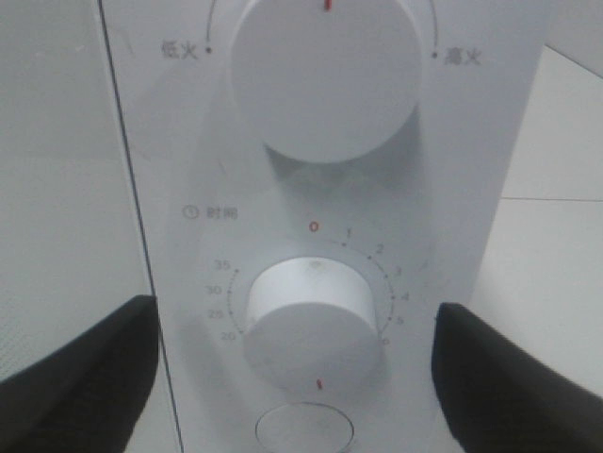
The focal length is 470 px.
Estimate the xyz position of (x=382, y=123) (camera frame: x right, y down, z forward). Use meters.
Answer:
(0.016, -0.017, 0.093)

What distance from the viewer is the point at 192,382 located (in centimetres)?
15.7

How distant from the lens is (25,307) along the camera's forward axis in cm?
14.2

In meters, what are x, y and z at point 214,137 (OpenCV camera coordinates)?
(-0.021, -0.017, 0.112)

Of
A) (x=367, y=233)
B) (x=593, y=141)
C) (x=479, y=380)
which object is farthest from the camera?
(x=593, y=141)

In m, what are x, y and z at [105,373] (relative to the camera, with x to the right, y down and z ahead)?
(-0.036, 0.030, 0.087)

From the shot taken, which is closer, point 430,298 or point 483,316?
point 483,316

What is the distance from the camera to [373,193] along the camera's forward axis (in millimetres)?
119

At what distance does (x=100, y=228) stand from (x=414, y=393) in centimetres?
11.3

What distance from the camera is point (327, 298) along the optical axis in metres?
0.120

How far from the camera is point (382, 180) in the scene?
4.63 inches

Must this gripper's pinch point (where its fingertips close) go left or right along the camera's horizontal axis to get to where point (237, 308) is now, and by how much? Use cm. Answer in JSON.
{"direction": "left", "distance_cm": 2.4}

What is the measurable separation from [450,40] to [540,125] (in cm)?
50.9

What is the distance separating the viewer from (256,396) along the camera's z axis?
0.161m

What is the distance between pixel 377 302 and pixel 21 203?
100mm

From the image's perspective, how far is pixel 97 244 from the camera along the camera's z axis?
130 mm

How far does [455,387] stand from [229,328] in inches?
2.61

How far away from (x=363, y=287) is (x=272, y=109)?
61 millimetres

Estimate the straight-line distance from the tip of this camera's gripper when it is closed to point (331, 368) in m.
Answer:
0.015

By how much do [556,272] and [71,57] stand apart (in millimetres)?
321

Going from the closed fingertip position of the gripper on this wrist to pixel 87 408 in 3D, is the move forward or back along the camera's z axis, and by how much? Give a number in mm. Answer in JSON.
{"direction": "back", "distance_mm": 38}

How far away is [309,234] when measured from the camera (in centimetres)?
12.6

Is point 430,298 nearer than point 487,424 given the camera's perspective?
No

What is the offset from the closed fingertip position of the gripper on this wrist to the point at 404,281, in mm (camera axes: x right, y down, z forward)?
(25, -18, 18)

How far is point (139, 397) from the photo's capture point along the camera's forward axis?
3.90 inches

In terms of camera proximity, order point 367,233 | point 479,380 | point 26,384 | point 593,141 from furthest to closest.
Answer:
point 593,141
point 367,233
point 479,380
point 26,384

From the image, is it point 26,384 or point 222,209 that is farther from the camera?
point 222,209
